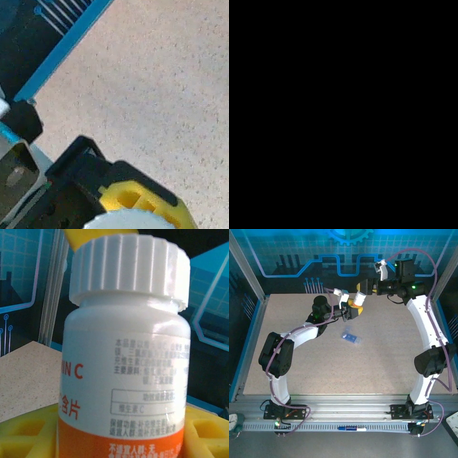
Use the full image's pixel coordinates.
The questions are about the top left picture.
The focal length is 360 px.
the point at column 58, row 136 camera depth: 67.3 centimeters
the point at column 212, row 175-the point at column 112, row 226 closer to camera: the point at column 112, row 226
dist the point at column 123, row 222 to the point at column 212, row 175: 39.2 centimeters
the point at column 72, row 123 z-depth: 66.9 centimeters
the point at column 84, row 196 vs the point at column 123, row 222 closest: the point at column 123, row 222
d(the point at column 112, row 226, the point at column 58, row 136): 57.0 centimeters
